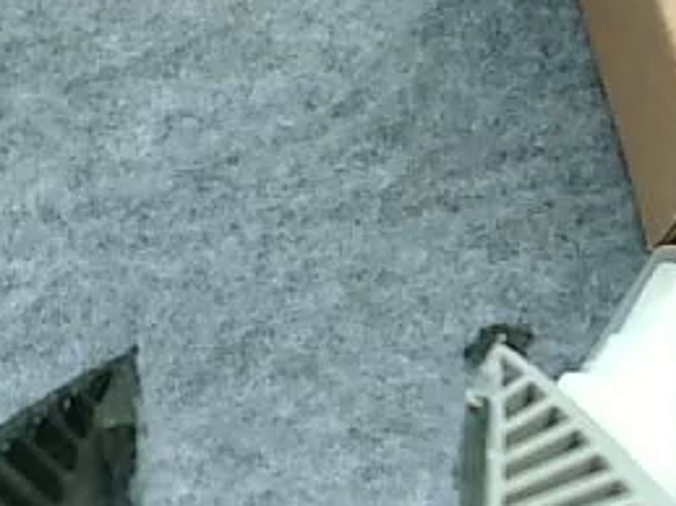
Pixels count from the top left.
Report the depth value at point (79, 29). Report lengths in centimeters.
approx. 20.8cm
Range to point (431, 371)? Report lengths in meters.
approx. 0.190m
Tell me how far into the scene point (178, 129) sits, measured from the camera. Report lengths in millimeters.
approx. 202mm
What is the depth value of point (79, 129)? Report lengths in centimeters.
approx. 20.3cm
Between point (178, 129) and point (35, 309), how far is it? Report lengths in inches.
approx. 1.6in
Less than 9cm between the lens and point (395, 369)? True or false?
false
